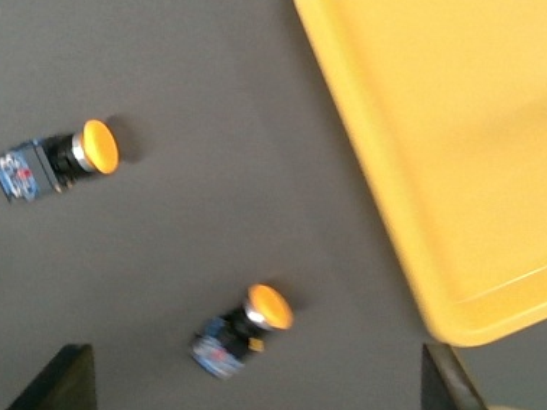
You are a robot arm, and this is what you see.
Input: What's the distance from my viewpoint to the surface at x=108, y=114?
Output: 401 millimeters
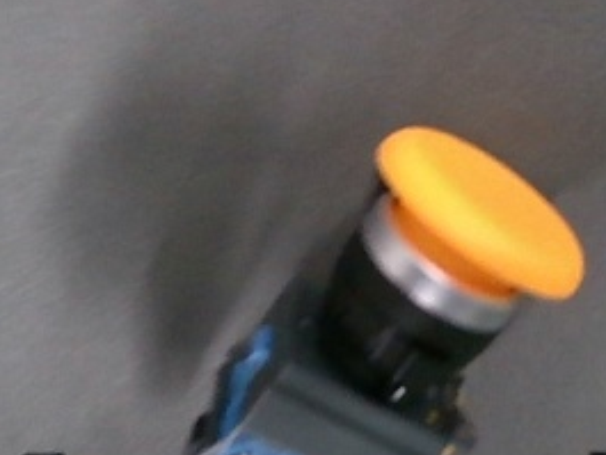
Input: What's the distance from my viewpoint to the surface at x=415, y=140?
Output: 140 millimeters
